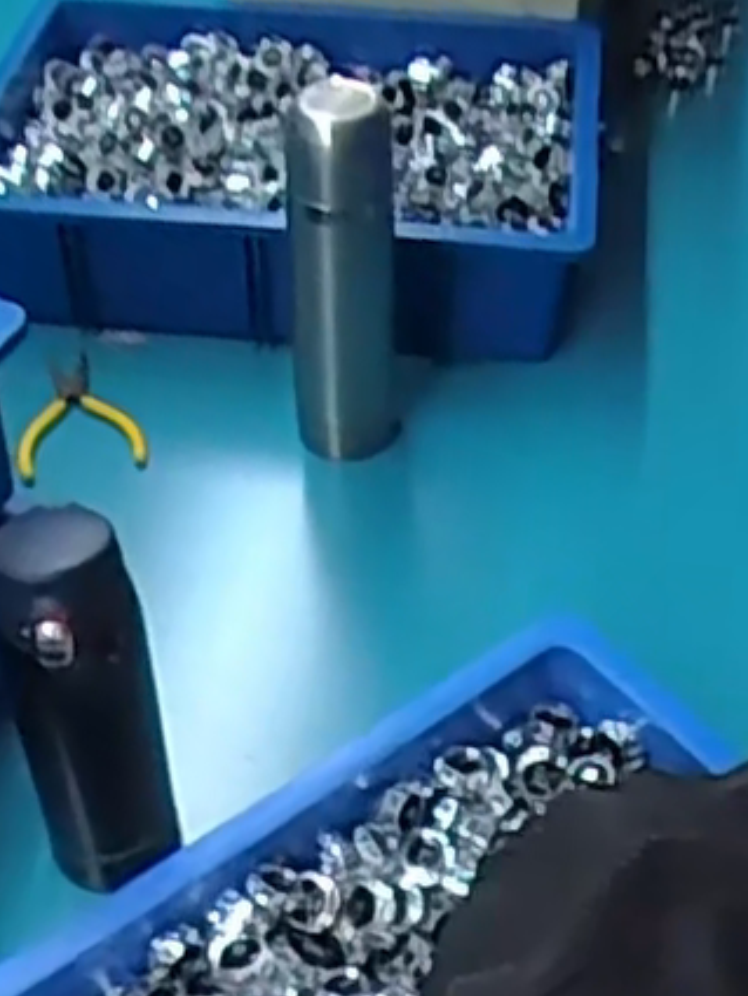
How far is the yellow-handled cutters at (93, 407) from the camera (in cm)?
95.9
